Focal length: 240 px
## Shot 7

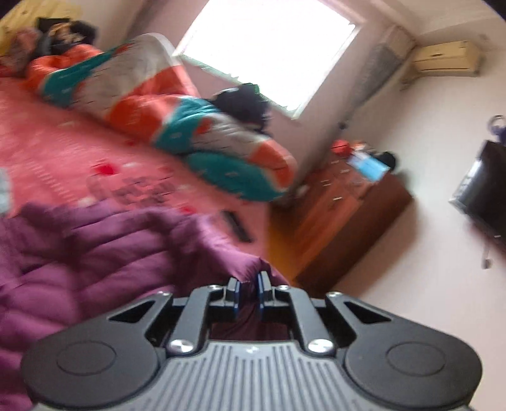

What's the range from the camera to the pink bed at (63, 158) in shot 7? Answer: 0.436 m
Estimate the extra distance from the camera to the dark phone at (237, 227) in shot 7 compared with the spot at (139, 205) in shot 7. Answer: 0.163 m
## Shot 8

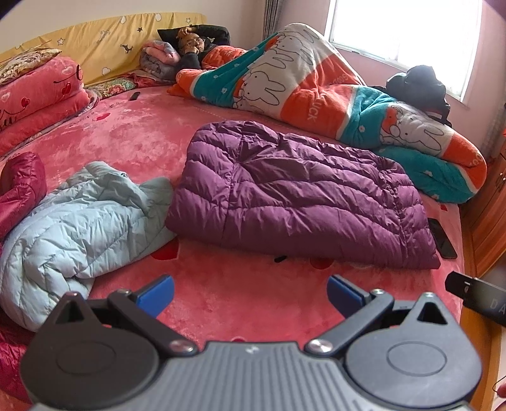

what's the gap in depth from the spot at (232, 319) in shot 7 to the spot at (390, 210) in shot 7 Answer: 1.078 m
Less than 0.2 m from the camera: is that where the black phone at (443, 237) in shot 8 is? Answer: No
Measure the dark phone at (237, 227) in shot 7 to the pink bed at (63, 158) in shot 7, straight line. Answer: 0.511 m
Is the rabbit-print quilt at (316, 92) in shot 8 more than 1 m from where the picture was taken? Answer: No
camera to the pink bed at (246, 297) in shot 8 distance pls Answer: 0.304 m
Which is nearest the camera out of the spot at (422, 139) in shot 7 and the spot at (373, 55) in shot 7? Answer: The spot at (422, 139) in shot 7
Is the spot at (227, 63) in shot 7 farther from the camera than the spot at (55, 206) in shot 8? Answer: Yes
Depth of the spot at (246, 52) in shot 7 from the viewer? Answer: 1.673 m
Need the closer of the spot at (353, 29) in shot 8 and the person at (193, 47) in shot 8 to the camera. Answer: The person at (193, 47) in shot 8
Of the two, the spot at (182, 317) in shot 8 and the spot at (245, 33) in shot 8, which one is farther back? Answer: The spot at (245, 33) in shot 8
